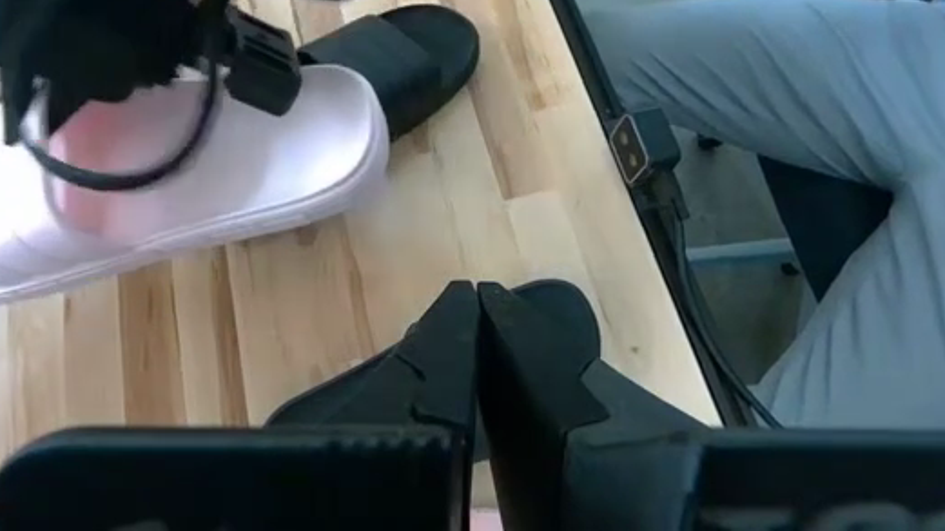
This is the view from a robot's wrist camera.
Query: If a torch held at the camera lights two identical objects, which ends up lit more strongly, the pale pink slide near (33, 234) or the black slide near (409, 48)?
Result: the pale pink slide
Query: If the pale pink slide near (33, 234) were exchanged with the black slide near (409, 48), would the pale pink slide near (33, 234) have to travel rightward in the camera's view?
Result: yes
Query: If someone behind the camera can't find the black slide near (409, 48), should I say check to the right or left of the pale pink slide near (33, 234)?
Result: right
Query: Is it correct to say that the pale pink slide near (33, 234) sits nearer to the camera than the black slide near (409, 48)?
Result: yes
